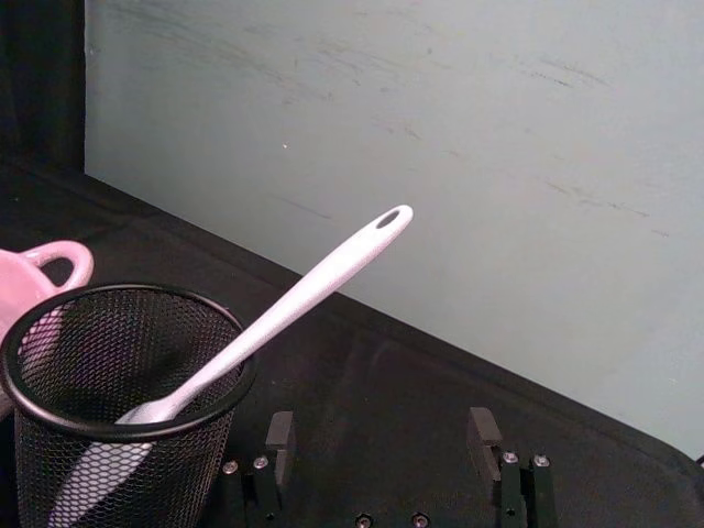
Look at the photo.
In this image, the depth of the point at (x=470, y=241) is roughly 69.7 cm.
The 3D distance between the point at (x=349, y=367) and the point at (x=470, y=241) comes to 41.2 cm.
distance from the point at (x=70, y=108) to the point at (x=629, y=279) is roughly 99.2 cm
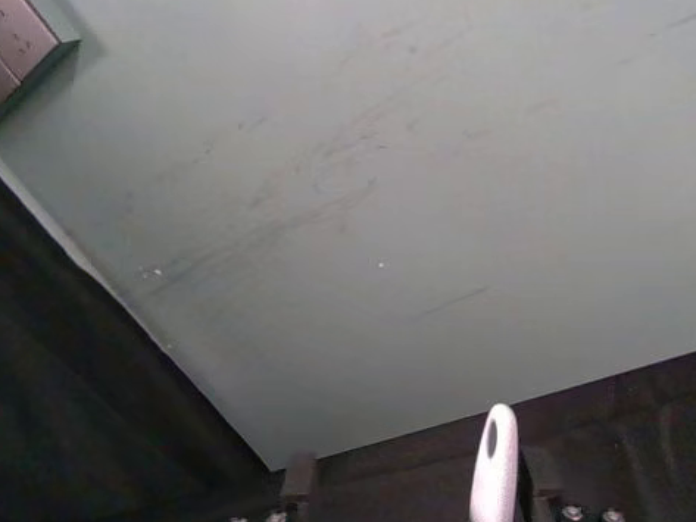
In this image, the depth of the point at (x=139, y=469) is roughly 92.9 cm.
The 3D distance between the point at (x=604, y=124) and the point at (x=461, y=290) comes to 26.8 cm.
distance from the point at (x=664, y=263) to the point at (x=664, y=186) is roughly 9.8 cm
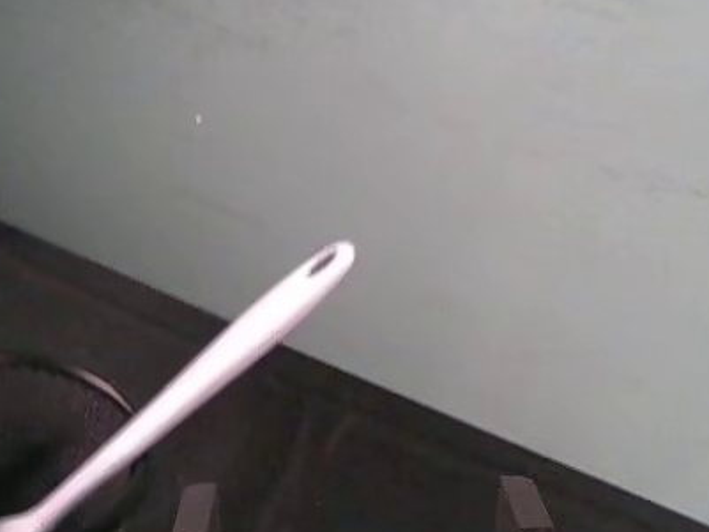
In this image, the depth of the point at (x=60, y=76) is roughly 78.9 cm.
The 3D distance between the point at (x=391, y=126) and the point at (x=310, y=174) comes to 10.4 cm.
distance from the point at (x=250, y=52) to the point at (x=632, y=515) is roughly 55.3 cm
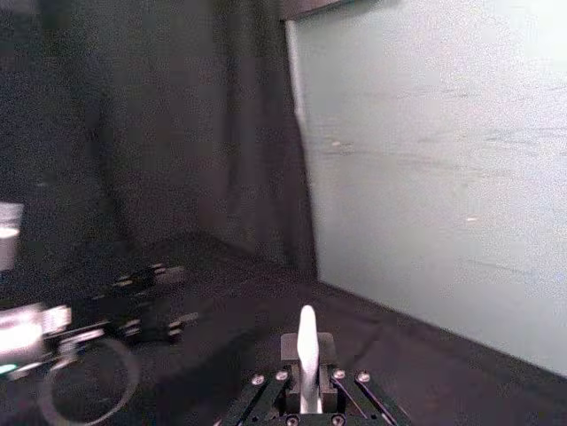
In this image, the depth of the point at (x=205, y=331) is roughly 51.9 cm.
The 3D distance between the point at (x=349, y=169) and the point at (x=476, y=32) comes to 37.7 cm.
distance from the point at (x=156, y=410) to the point at (x=205, y=331) is roughly 13.2 cm
